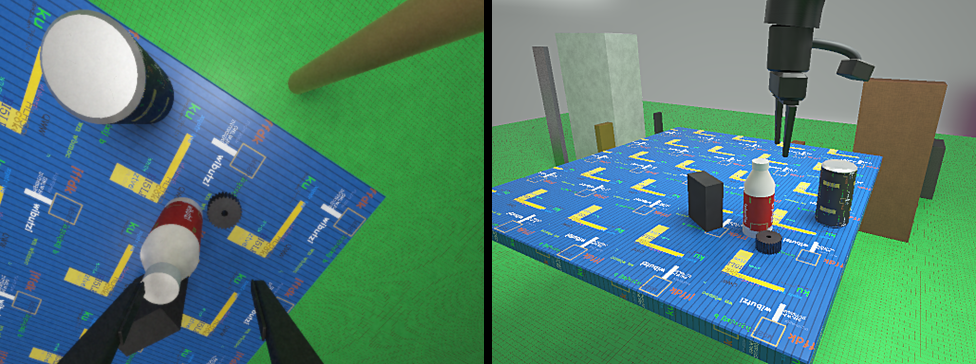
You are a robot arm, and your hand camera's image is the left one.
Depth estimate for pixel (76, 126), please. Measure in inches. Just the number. 9.8
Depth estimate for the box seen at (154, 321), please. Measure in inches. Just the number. 8.7
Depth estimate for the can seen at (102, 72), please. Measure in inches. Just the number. 5.4
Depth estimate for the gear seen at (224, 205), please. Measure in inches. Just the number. 10.9
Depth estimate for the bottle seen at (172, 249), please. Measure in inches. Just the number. 7.2
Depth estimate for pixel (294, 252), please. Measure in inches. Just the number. 13.1
